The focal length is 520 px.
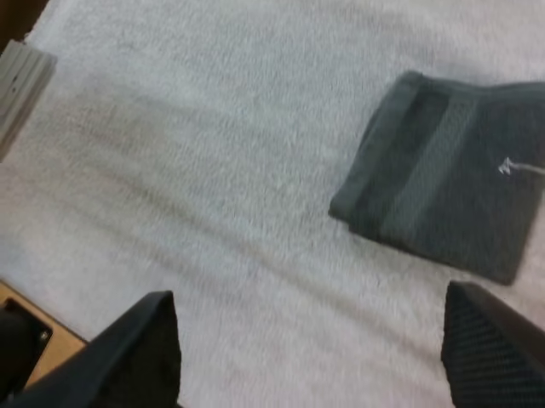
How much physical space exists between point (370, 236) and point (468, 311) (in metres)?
0.345

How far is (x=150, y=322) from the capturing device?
10.1 centimetres

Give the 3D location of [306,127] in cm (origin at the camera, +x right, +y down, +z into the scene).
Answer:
(2.6, -8.0, 49.0)

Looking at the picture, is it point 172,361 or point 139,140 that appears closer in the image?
point 172,361

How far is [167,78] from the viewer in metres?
0.567

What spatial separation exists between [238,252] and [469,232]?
7.91 inches

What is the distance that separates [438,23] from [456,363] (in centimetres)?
42.5

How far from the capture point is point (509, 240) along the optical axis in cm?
41.6

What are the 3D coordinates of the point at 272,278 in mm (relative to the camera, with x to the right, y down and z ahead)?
(-6, 59, 461)

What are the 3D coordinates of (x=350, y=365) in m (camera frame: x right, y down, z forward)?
(0.058, 0.125, 0.424)

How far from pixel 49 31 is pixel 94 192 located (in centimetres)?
24.8

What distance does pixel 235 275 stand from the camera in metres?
0.473

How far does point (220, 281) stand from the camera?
0.477m

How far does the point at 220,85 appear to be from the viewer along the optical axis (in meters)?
0.539

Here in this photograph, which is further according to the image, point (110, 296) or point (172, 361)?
point (110, 296)

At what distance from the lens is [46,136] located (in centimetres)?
60.5

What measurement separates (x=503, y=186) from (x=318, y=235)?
0.520 ft

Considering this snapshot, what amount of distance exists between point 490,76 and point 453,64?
1.30 inches

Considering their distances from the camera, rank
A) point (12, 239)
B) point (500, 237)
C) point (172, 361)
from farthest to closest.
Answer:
point (12, 239) > point (500, 237) > point (172, 361)

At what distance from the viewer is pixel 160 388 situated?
10.4 centimetres

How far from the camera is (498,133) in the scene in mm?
435

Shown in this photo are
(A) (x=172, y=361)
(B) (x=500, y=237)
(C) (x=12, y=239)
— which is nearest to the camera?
(A) (x=172, y=361)

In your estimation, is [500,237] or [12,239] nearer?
[500,237]
